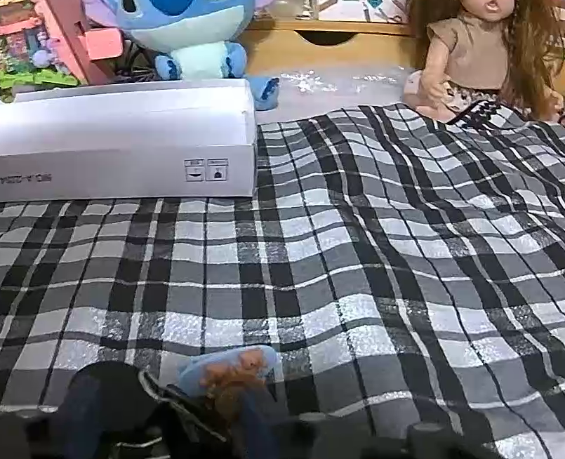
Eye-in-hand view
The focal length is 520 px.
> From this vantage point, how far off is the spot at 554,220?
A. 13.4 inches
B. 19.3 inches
A. 13.4 inches
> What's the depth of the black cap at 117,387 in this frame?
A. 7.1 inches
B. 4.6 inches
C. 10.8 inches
A. 7.1 inches
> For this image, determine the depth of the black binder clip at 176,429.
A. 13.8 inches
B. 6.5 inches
B. 6.5 inches
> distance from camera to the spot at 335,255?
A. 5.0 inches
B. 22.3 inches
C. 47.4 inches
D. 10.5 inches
D. 10.5 inches
